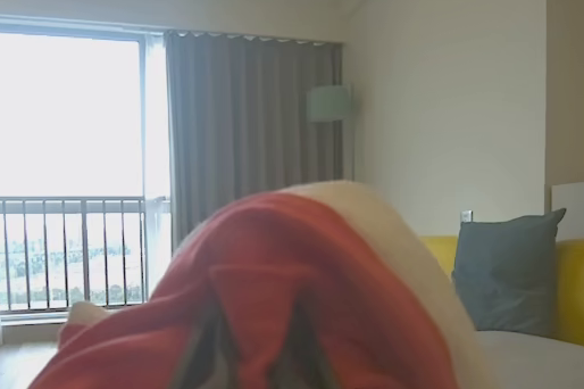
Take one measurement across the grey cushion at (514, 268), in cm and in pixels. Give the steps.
Real size ≈ 36.1 cm
Opposite edges: (454, 263), (556, 272)
Size in pixels = √((556 − 454)² + (272 − 263)²) = 102 px
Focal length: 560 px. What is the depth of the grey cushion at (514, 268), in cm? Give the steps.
Distance from the camera = focal length × real size / size in pixels = 560 × 36.1 / 102 = 198.2 cm
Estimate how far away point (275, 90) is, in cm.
387.5
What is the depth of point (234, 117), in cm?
379.8
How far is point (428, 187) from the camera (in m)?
3.077
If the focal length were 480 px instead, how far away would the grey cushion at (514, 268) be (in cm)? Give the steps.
Distance from the camera = focal length × real size / size in pixels = 480 × 36.1 / 102 = 169.9 cm
